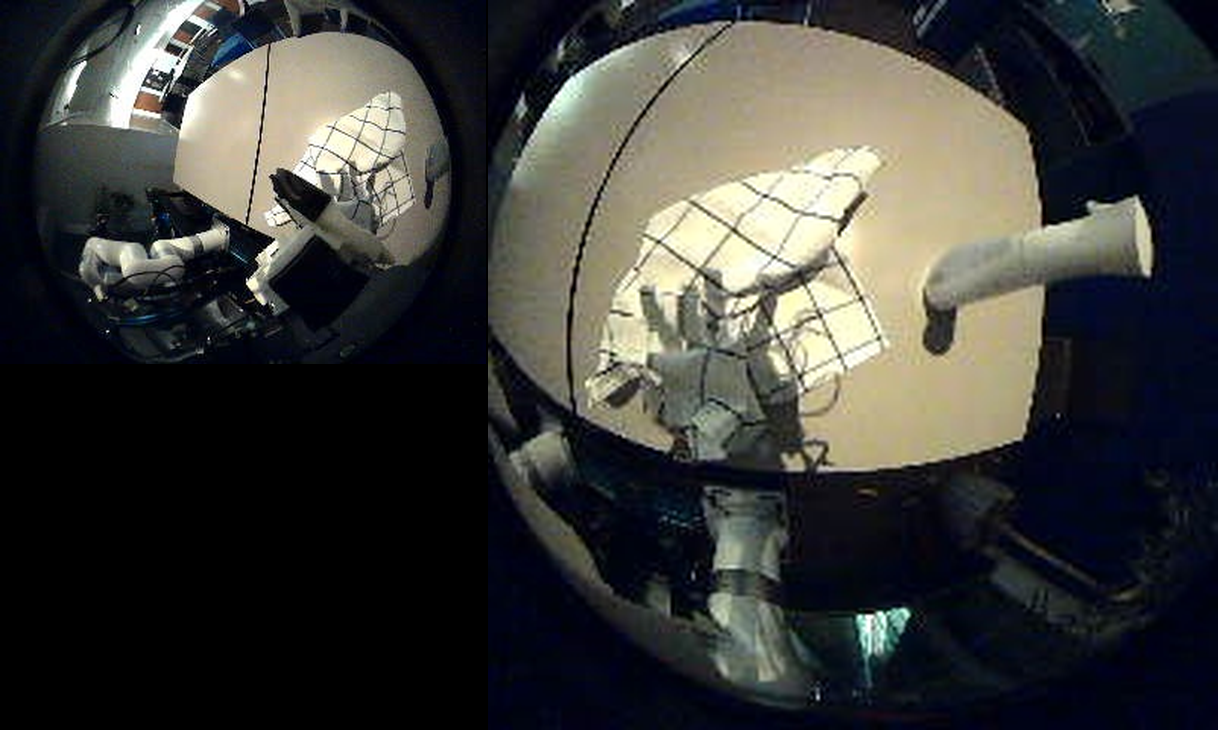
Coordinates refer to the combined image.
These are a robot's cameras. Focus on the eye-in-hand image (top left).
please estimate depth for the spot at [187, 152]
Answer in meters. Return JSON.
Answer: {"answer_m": 0.731}
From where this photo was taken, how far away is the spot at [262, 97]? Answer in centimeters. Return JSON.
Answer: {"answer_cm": 35.0}
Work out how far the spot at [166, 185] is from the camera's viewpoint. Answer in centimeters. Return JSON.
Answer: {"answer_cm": 196.3}
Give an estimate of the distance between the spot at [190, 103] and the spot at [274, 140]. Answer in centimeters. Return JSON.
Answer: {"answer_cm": 88.6}
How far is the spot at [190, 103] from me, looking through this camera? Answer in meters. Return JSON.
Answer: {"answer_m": 0.811}
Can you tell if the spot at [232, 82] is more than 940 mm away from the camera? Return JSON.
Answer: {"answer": false}
